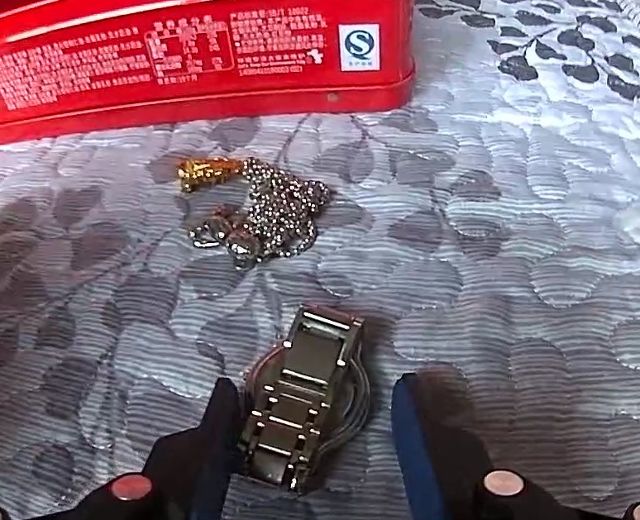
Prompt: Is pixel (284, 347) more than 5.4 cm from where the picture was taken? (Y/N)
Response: Y

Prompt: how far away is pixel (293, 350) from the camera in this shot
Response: ~12.4 cm

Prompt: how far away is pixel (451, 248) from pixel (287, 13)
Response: ~10.3 cm

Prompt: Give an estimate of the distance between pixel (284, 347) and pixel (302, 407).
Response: ~1.9 cm

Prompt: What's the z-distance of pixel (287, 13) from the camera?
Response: ~17.1 cm

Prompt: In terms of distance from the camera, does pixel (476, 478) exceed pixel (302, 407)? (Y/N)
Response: N

